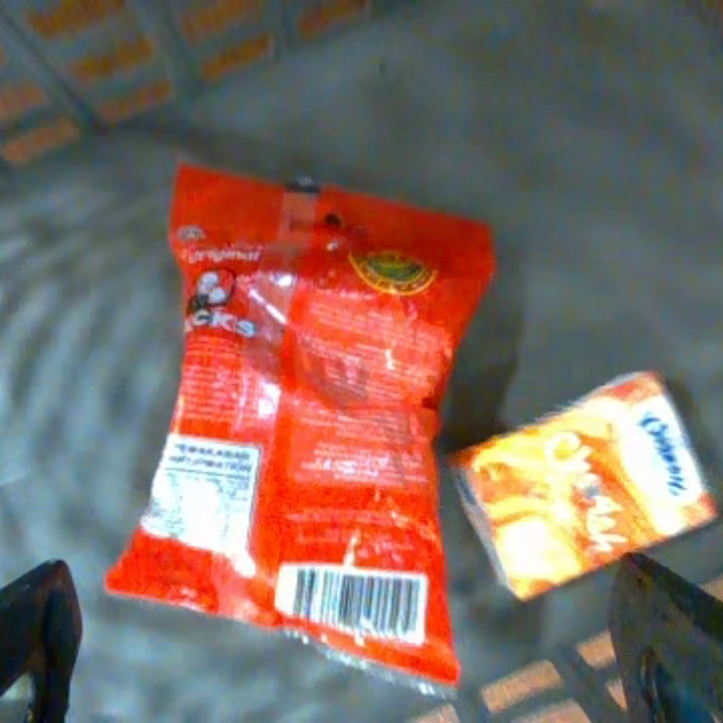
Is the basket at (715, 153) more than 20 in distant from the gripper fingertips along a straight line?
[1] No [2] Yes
1
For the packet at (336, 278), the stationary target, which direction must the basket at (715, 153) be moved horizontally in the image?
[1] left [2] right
1
